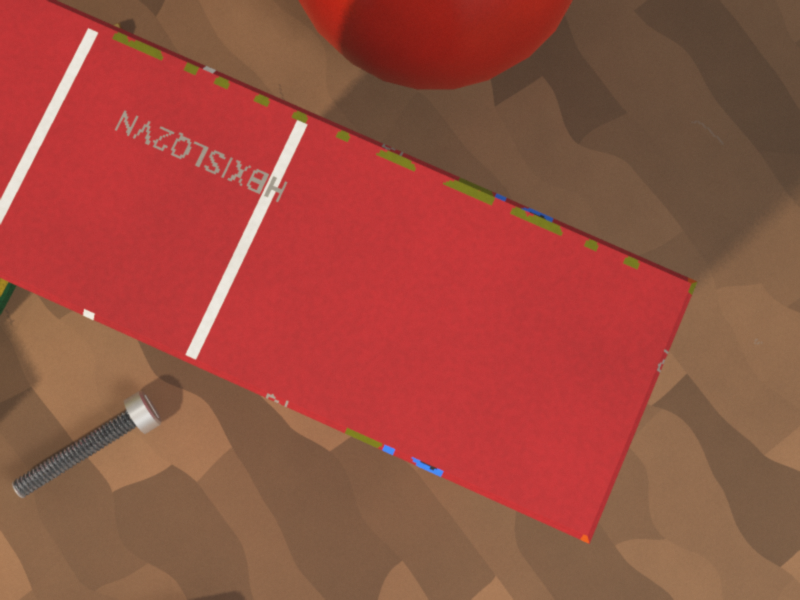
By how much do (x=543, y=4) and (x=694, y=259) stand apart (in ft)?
0.308

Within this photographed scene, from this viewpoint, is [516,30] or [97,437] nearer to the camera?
[516,30]

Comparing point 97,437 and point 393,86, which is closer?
point 97,437

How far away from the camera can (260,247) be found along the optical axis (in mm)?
140

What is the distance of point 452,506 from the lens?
30.7 cm

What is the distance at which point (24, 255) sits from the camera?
0.139 m

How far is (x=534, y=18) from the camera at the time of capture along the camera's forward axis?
27.1 centimetres

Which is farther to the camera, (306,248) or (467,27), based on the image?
(467,27)

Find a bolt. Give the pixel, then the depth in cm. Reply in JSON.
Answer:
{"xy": [92, 443], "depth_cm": 29.9}

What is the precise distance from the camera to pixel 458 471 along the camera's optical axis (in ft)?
0.448

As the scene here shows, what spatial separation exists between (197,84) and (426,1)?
0.423ft

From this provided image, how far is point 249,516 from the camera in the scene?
1.002 feet

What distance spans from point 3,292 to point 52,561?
78 mm

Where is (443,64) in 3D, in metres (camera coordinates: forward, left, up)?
(0.276, -0.011, 0.061)

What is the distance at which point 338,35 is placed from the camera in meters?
0.279

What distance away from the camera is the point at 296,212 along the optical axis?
14.1 cm

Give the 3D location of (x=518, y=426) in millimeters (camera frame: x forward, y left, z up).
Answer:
(137, -15, -16)

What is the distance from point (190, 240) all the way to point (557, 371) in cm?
5.1
